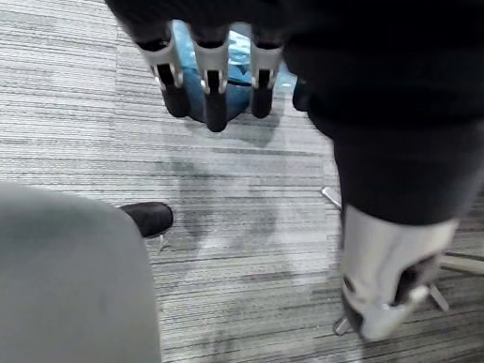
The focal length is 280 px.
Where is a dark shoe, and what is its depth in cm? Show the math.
Position in the image: (152, 217)
Opposite edges: (141, 203), (164, 232)
Span in the image = sqrt((164 - 141)^2 + (232 - 203)^2) = 37 px
Actual span: about 7.2 cm
Depth = focal length * actual span / span in the image = 280 * 7.2 / 37 = 54.5 cm
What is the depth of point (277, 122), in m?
0.671
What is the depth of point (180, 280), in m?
0.567
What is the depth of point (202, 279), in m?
0.580
